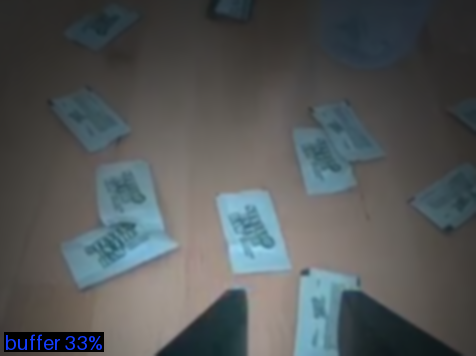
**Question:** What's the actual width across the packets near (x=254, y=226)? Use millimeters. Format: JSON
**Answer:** {"result_mm": 34}

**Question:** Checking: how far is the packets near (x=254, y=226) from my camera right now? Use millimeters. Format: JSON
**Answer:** {"result_mm": 340}

